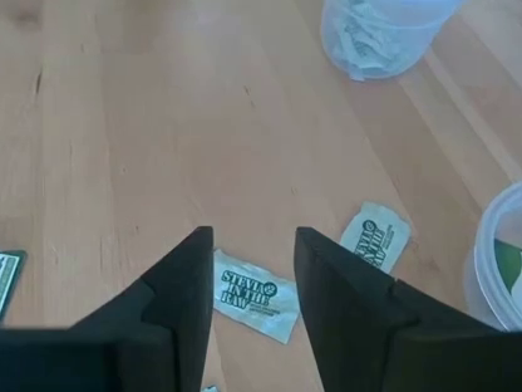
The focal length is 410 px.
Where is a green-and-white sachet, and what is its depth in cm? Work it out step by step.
Position in the image: (375, 236)
Edges: (353, 219), (402, 250)
Size in pixels = √((402 − 353)² + (250 − 219)²) = 58 px
True size ≈ 3.4 cm
Depth = focal length × true size / size in pixels = 410 × 3.4 / 58 = 24.0 cm
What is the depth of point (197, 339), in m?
0.071
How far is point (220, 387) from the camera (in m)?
0.212
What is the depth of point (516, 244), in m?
0.243
